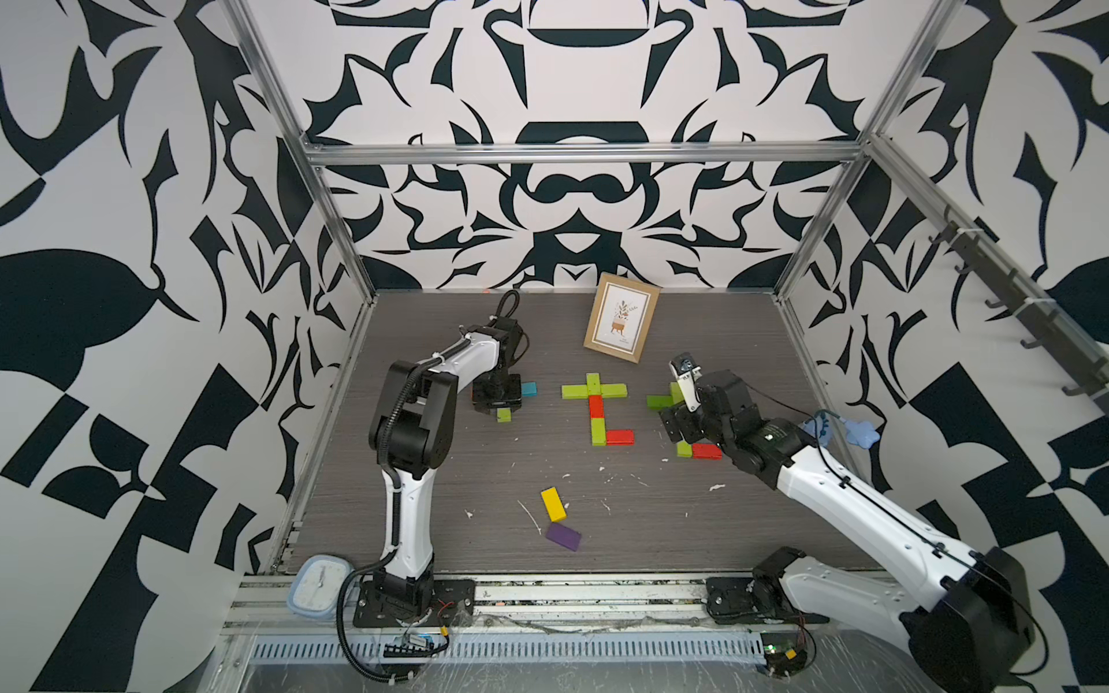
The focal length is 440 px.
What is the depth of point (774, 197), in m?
1.051
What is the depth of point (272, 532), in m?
0.867
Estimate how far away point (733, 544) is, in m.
0.826
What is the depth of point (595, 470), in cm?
91.0
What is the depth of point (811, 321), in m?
1.159
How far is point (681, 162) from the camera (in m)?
0.984
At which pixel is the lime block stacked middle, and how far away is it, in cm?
(594, 385), 102.5 cm
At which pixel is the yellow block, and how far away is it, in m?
(553, 502), 0.859 m
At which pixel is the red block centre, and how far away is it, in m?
(596, 405), 0.998 m
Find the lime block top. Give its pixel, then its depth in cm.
(568, 392), 101.1 cm
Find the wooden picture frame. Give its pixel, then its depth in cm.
(622, 313), 105.5 cm
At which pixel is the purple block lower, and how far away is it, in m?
(561, 533), 0.836 m
